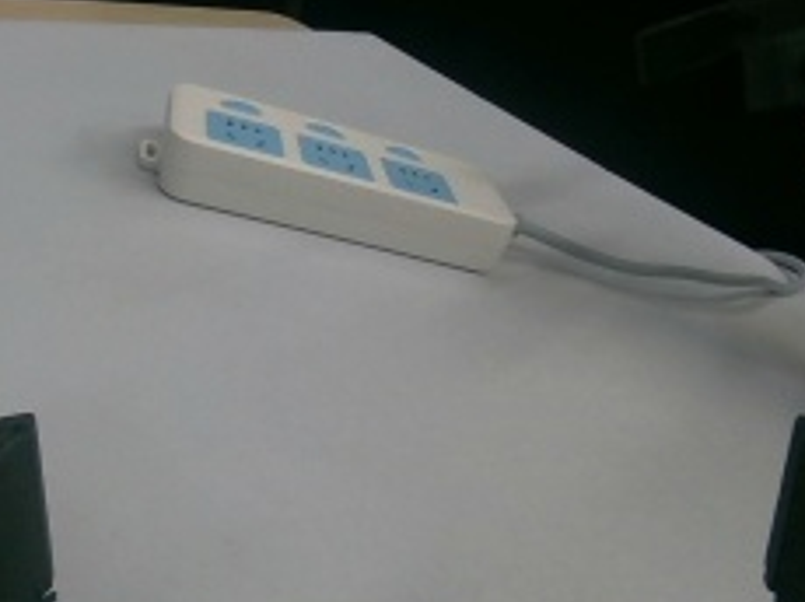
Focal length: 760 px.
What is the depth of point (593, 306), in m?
0.39
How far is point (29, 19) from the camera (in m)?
0.42
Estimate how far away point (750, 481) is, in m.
0.31
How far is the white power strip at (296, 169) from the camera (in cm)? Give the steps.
Real size ≈ 16.3 cm
Edges: (162, 136), (515, 224)
Apparent size = √((515 − 162)² + (224 − 136)²) = 364 px
Distance from the camera = focal length × real size / apparent size = 760 × 16.3 / 364 = 34.0 cm
